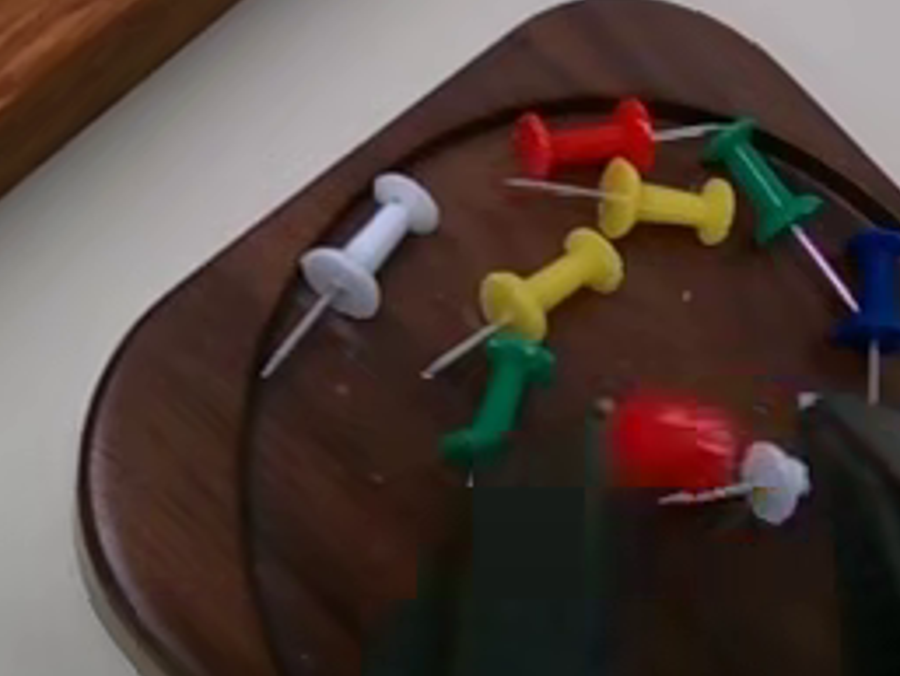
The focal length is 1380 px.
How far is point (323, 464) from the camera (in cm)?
12.4
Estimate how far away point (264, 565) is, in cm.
11.9
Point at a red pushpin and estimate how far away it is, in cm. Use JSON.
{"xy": [674, 443], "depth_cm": 13.3}
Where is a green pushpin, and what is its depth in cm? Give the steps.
Pixel: (520, 362)
Edge pixels: (471, 462), (527, 341)
Apparent size = sqrt((527 - 471)^2 + (462 - 341)^2) = 133 px
True size ≈ 1.3 cm
Depth = focal length * true size / apparent size = 1380 * 1.3 / 133 = 13.5 cm
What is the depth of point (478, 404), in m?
0.131
